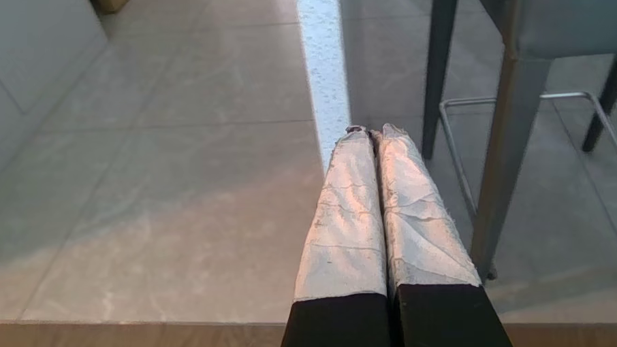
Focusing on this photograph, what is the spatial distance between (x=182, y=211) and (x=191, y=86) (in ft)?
1.85

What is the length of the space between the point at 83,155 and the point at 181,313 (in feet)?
2.17

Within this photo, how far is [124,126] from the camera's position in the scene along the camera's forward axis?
4.553ft

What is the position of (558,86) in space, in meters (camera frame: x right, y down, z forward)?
(0.740, -0.259, 1.259)

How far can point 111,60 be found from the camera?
1.71 m

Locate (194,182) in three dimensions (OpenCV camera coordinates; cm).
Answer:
(-29.4, 2.2, 117.0)

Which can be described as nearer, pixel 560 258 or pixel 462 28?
pixel 560 258

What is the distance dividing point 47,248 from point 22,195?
0.24 metres

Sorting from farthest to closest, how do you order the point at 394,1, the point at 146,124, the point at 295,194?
the point at 394,1
the point at 146,124
the point at 295,194

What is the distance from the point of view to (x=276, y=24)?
173.7 centimetres

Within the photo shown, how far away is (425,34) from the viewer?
1.56m

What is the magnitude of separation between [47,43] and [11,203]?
1.892ft

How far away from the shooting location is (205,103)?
1.42 metres

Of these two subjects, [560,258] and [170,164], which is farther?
[170,164]

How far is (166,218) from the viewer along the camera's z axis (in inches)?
43.00

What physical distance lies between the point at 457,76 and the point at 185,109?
0.86 m

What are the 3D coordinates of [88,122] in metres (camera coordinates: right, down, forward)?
(-0.691, -0.163, 1.431)

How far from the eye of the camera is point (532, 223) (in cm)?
93.8

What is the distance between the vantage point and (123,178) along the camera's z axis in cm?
121.6

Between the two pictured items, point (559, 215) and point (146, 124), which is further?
point (146, 124)

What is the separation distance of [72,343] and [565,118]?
4.217 ft

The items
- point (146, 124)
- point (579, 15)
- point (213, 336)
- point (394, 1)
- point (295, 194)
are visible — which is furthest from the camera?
point (394, 1)

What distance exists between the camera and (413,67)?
4.665ft
